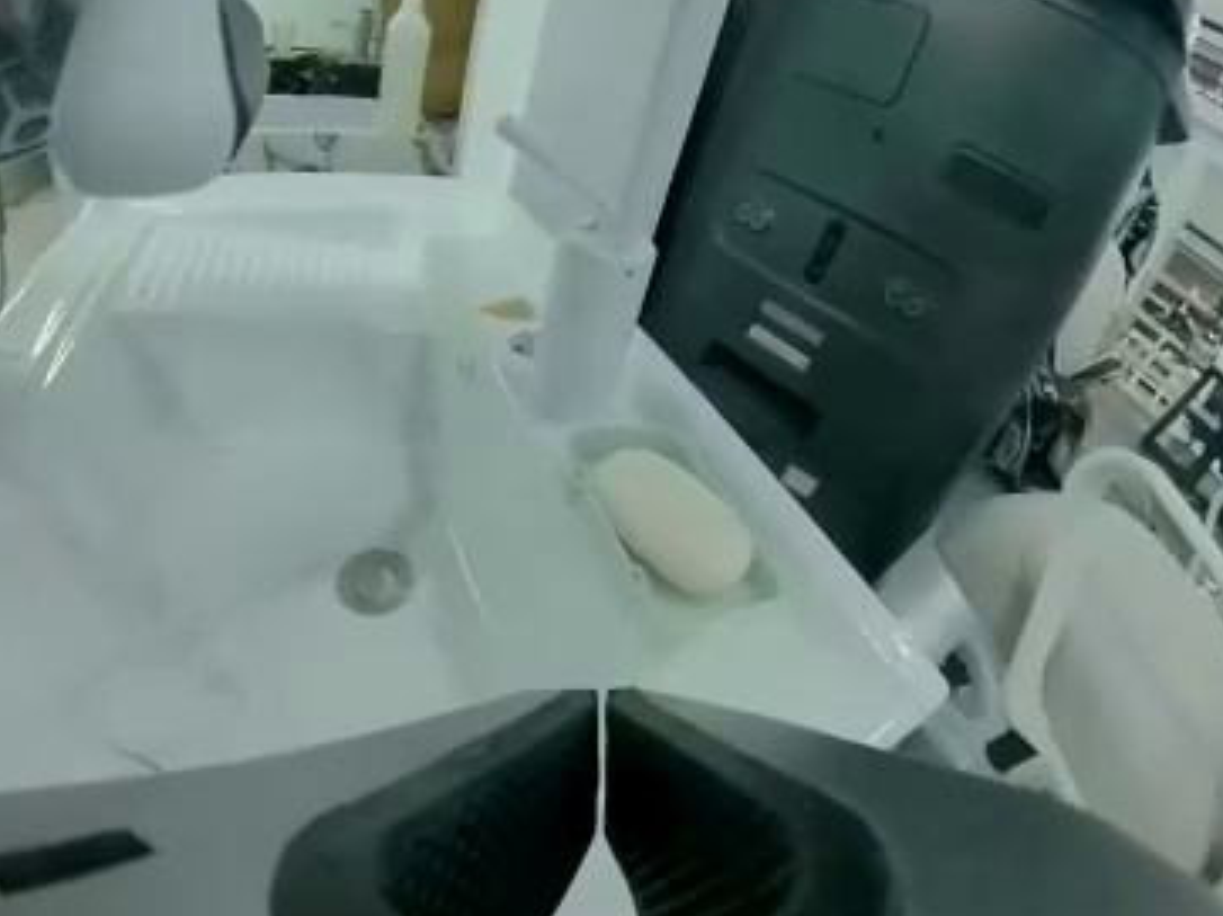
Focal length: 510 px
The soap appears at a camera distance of 25.1 cm.
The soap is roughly 5.2 cm across.
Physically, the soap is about 9.3 cm in length.
